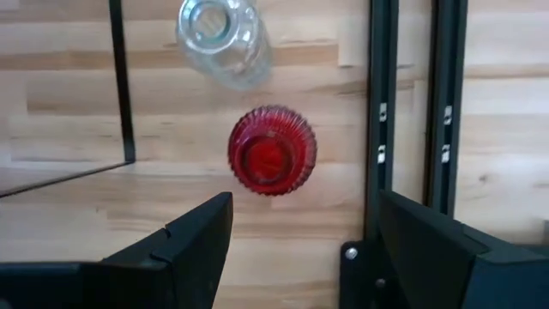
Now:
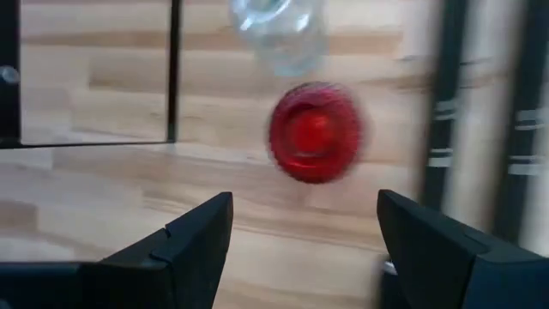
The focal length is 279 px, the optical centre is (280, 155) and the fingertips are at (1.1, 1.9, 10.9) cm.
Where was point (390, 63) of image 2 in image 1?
[330, 71]
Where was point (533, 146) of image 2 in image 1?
[451, 136]
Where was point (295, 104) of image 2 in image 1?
[252, 132]
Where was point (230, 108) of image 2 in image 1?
[187, 124]
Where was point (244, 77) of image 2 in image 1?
[197, 93]
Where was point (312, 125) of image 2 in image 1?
[269, 151]
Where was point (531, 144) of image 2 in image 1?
[449, 135]
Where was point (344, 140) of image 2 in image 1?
[300, 159]
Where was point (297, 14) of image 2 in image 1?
[245, 44]
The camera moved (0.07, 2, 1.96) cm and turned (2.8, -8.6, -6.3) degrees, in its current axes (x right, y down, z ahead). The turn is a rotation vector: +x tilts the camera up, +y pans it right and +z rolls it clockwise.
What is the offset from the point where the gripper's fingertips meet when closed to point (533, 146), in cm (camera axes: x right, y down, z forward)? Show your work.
In image 1: (451, 136)
Lens distortion: small
With the camera's turn undone = (451, 136) rotated by (-2.8, 8.6, 6.3) degrees = (515, 172)
Shift in y = 172 − 146 = 26 px
Pixels from centre = 172 − 155 = 17 px
Depth = (focal length × move down − pixels from centre × move ahead) / shift = (279 × 2 − 17 × 1.96) / 26 = (558 − 33.32) / 26 = 524.68 / 26 = 20.2 cm
Right of the camera ≈ 18.6 cm
Down from the camera ≈ -0.6 cm
Offset = (right, down, depth) − fingertips = (18.6, -0.6, 20.2) − (1.1, 1.9, 10.9) = (17.5, -2.5, 9.3) cm
Between the fingers? no
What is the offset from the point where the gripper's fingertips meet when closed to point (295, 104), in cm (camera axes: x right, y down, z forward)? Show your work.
In image 1: (252, 132)
Lens distortion: small
With the camera's turn undone = (252, 132) rotated by (-2.8, 8.6, 6.3) degrees = (296, 145)
Shift in y = 145 − 104 = 41 px
Pixels from centre = 145 − 155 = -10 px
Depth = (focal length × move down − pixels from centre × move ahead) / shift = (279 × 2 − (-10) × 1.96) / 41 = (558 − (-19.6)) / 41 = 577.6 / 41 = 14.1 cm
Right of the camera = (x − centre x) × depth / focal length = (295 − 280) × 14.1 / 279 = 0.8 cm
Down from the camera = (y − centre y) × depth / focal length = (104 − 155) × 14.1 / 279 = -2.6 cm
Offset = (right, down, depth) − fingertips = (0.8, -2.6, 14.1) − (1.1, 1.9, 10.9) = (-0.3, -4.5, 3.2) cm
Between the fingers? no
